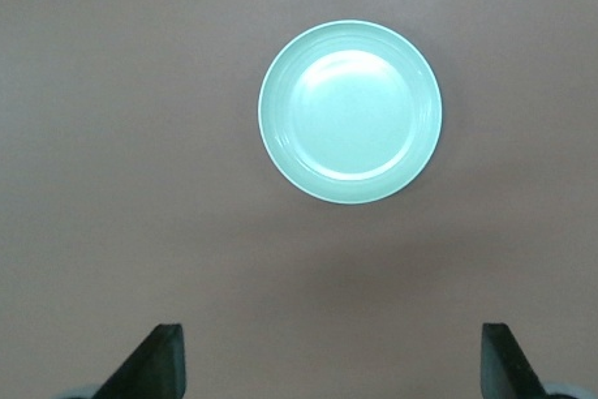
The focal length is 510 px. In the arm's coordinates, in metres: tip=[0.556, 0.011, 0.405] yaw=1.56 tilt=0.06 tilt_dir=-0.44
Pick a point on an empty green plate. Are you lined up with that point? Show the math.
Empty green plate: at (351, 111)
Going straight down, the gripper lands at: (365, 149)
Gap right in the picture ≈ -0.015 m
Gap up in the picture ≈ 0.042 m
Picture right, in the arm's axes = (cos(yaw), sin(yaw)) = (cos(1.56), sin(1.56)) = (0.011, 1.000)
Picture up, in the arm's axes = (-sin(yaw), cos(yaw)) = (-1.000, 0.011)
Move = gap right × picture right + gap up × picture up = -0.015 × (0.011, 1.000) + 0.042 × (-1.000, 0.011) = (-0.042, -0.015) m
New position = tip + move = (0.556, 0.011) + (-0.042, -0.015) = (0.514, -0.004) m
Distance to move = √((-0.042)² + (-0.015)²) = 0.045 m
Lined up (within 0.02 m)? 0.045 ≥ 0.02, so no
